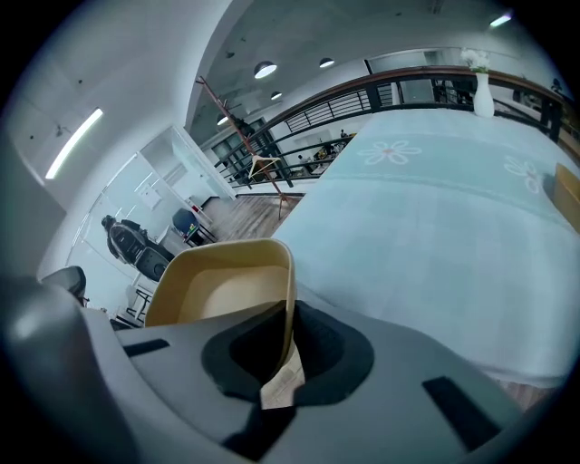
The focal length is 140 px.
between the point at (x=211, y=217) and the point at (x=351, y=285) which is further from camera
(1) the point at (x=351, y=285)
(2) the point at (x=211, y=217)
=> (2) the point at (x=211, y=217)
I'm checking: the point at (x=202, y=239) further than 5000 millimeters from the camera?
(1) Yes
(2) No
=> (2) No
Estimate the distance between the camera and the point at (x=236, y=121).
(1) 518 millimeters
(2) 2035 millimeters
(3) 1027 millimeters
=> (3) 1027 millimeters
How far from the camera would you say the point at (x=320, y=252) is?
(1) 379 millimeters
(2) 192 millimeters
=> (2) 192 millimeters
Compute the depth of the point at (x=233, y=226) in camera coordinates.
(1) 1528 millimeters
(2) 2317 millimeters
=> (2) 2317 millimeters
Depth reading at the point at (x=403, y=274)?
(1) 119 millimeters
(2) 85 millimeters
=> (1) 119 millimeters
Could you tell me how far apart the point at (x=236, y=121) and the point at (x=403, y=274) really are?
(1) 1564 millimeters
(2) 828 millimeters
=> (1) 1564 millimeters
